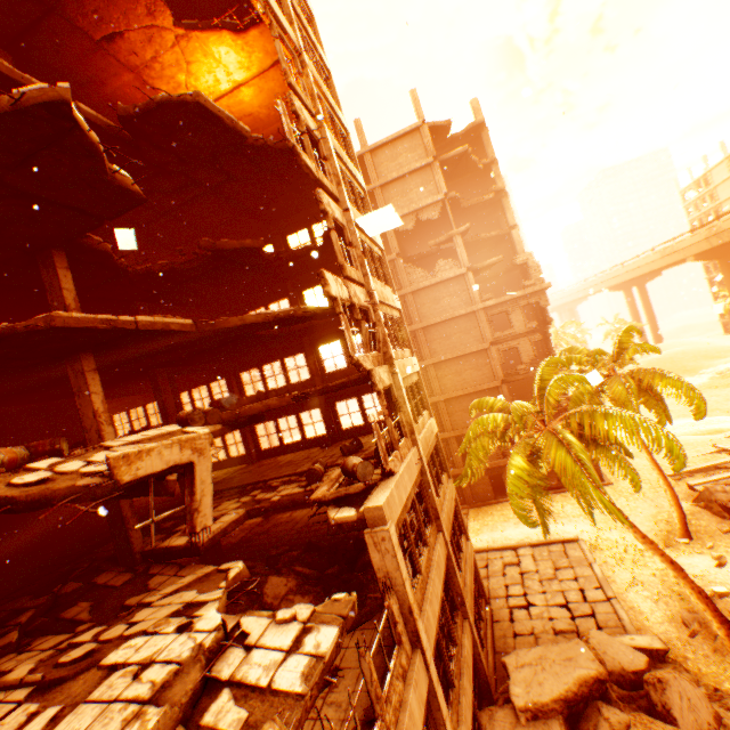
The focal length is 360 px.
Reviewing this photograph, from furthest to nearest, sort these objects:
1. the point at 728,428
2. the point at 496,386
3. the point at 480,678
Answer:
the point at 728,428, the point at 496,386, the point at 480,678

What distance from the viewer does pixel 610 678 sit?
11.4 metres

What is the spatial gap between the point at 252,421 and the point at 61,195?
8032 millimetres

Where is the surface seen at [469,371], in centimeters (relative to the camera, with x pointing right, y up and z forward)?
(849, -51, 2970)

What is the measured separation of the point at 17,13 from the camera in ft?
31.7

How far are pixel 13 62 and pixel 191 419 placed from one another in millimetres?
11541

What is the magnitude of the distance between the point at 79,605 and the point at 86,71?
50.5 ft

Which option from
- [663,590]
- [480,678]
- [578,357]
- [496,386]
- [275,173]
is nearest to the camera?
[480,678]

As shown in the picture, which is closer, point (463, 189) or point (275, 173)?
point (275, 173)

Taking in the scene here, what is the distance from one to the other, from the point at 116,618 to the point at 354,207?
14371 mm

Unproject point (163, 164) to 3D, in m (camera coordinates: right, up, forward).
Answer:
(-6.75, 6.71, 12.23)

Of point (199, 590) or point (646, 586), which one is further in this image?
point (646, 586)

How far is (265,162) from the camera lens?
13.1m

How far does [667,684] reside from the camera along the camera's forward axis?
32.0 ft

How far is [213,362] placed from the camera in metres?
18.4

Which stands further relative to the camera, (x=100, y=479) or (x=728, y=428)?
(x=728, y=428)

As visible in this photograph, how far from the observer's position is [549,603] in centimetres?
1653

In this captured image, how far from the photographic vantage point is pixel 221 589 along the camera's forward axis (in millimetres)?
7285

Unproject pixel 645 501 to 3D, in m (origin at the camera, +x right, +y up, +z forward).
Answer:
(18.11, -8.82, 23.61)

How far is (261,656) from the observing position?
16.3 ft

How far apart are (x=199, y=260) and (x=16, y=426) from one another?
10000 mm

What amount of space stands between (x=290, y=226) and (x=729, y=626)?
76.5 ft

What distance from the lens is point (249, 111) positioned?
15062mm
